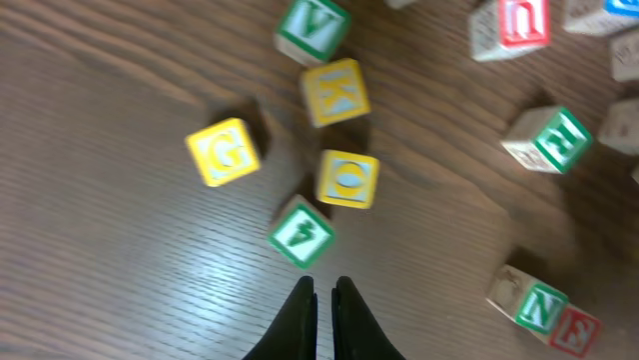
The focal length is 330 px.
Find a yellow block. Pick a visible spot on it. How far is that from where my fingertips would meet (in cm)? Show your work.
Where the fingertips would meet: pixel (318, 295), depth ≈ 9.5 cm
Yellow block: pixel (221, 145), depth ≈ 17.5 cm
Forward = object depth - fingertip depth = 17.5 - 9.5 = 8.0 cm
Right of the fingertips ≈ -5.3 cm
Down from the fingertips ≈ -5.3 cm
Total distance = √(forward² + right² + down²) = √(8.0² + (-5.3)² + (-5.3)²) = 11.0 cm
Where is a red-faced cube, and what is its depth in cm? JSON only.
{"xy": [509, 21], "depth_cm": 18.5}
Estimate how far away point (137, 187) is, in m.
0.202
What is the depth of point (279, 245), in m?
0.184
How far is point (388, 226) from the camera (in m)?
0.222
